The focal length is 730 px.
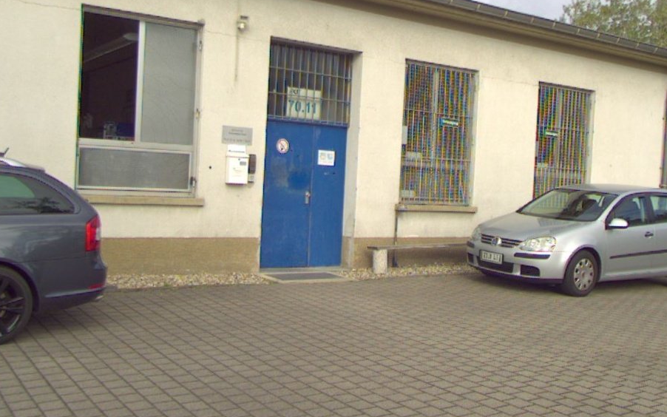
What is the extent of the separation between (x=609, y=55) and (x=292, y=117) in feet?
23.9

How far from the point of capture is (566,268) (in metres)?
9.79

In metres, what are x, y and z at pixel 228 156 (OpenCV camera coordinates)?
(-1.43, -0.68, 9.82)

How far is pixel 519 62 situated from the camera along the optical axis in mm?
13102

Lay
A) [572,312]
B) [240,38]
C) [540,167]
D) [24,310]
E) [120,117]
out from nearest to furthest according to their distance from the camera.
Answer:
[24,310]
[572,312]
[240,38]
[120,117]
[540,167]

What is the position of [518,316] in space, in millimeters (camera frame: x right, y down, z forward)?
(1953, 1087, 7770)

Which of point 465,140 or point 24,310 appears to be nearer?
point 24,310

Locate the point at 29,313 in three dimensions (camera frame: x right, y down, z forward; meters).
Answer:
(-2.82, 0.93, 6.71)

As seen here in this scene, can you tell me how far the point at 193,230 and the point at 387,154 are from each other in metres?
3.43

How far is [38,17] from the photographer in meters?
8.38

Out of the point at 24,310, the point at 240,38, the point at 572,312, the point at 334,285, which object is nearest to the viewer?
the point at 24,310

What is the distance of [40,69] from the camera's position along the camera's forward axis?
8.48 metres

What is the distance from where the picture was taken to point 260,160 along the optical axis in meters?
10.5

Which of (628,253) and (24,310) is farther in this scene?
(628,253)

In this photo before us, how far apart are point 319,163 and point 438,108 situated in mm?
2369

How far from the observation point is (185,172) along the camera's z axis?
31.6 ft

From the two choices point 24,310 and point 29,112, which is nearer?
point 24,310

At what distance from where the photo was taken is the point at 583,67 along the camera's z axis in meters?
14.1

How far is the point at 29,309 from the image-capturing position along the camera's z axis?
6.33 m

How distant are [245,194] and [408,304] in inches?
121

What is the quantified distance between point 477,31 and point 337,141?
3288mm

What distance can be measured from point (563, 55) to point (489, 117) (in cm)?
223

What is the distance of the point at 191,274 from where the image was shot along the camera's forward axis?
939 centimetres
